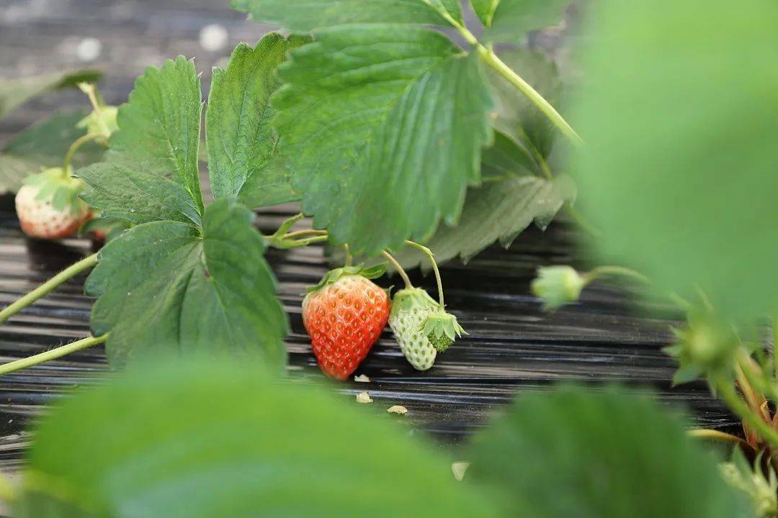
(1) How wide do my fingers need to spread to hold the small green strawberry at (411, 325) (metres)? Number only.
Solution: 0.018
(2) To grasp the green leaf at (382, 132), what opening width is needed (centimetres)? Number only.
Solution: 6.4
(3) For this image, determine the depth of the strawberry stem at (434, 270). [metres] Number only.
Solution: 0.435
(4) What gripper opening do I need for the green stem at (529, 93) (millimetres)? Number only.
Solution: 3
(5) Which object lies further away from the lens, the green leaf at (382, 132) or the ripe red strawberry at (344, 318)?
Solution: ripe red strawberry
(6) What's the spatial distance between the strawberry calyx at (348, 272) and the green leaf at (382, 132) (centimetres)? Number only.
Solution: 10.0
